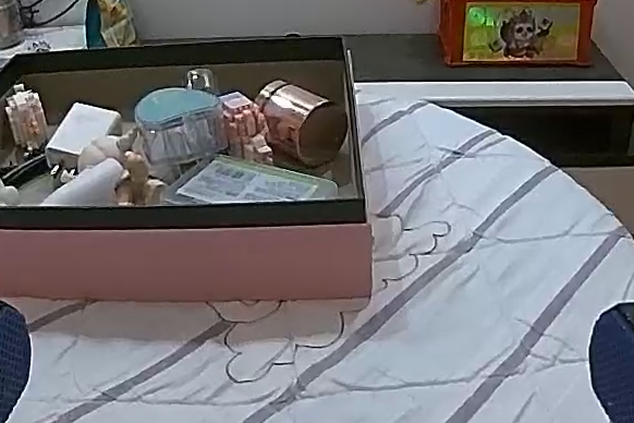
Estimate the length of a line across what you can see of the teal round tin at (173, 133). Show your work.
Physical span ~ 5.2 cm
Edges: (137, 138), (221, 127)
Span in the image = sqrt((221 - 137)**2 + (138 - 127)**2) = 85 px
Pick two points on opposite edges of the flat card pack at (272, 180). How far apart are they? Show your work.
Physical span ~ 8.6 cm
Edges: (180, 180), (329, 180)
Span in the image = 329 - 180 = 149 px
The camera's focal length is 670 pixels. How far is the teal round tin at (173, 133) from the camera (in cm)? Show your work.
Distance from the camera = focal length * physical span / span in the image = 670 * 5.2 / 85 = 41.0 cm
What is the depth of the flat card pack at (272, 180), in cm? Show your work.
Distance from the camera = focal length * physical span / span in the image = 670 * 8.6 / 149 = 38.7 cm
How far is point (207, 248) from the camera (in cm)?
32.8
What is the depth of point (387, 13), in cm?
158.5
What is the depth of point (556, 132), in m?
1.297
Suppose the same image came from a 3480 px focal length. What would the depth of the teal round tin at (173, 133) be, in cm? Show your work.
Distance from the camera = focal length * physical span / span in the image = 3480 * 5.2 / 85 = 212.9 cm
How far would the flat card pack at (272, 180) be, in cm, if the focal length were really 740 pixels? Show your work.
Distance from the camera = focal length * physical span / span in the image = 740 * 8.6 / 149 = 42.7 cm
